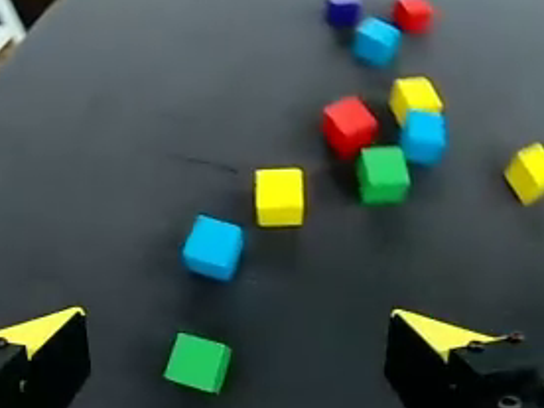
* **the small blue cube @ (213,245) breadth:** 3.5cm.
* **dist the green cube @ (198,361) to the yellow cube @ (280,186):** 13.1cm.
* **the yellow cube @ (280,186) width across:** 3.4cm.
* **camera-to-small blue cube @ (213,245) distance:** 26.7cm.
